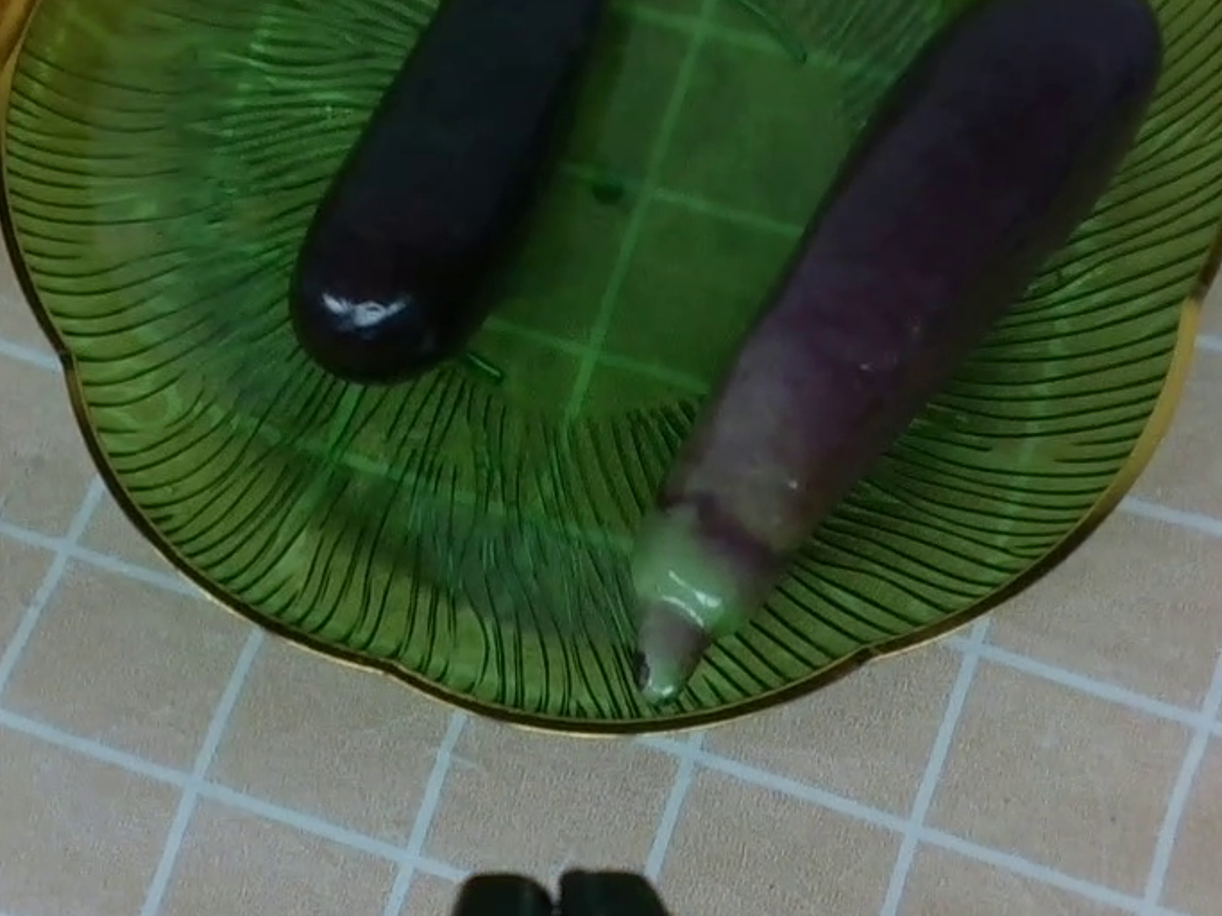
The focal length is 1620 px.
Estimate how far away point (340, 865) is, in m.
0.348
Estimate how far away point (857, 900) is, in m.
0.340
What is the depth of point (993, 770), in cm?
34.2
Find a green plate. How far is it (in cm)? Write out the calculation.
Location: (215, 351)
Endpoints: (40, 317), (1196, 317)
Span in pixels = 1196 - 40 = 1156 px
Physical span ≈ 23.4 cm
Distance = focal length · physical span / span in pixels = 1620 · 23.4 / 1156 = 32.8 cm
